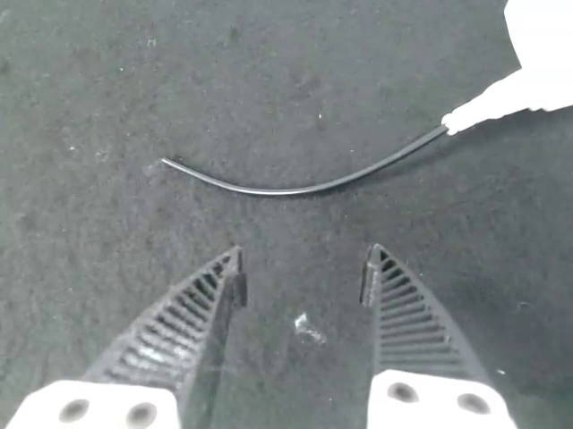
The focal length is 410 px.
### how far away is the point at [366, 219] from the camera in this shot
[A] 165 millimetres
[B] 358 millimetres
A

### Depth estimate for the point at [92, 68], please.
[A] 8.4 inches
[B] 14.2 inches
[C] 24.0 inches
A

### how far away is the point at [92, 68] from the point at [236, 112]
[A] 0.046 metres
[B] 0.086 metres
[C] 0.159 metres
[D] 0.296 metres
B

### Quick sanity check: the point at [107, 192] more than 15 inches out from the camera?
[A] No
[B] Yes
A

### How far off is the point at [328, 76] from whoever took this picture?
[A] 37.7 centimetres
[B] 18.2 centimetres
B

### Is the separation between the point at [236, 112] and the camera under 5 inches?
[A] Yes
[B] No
B

